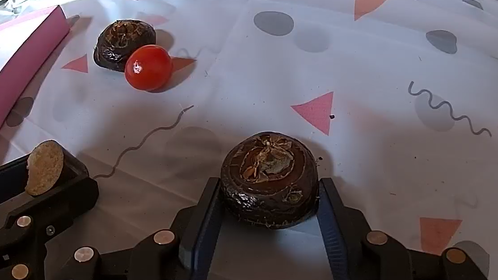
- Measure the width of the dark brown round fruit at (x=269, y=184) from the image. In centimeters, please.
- 4.0 cm wide.
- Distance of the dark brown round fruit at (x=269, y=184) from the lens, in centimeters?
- It's roughly 10.2 cm from the lens.
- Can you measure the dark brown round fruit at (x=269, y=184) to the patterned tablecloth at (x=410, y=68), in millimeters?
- Approximately 132 mm.
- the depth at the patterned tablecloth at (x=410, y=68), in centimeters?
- About 17.1 cm from the camera.
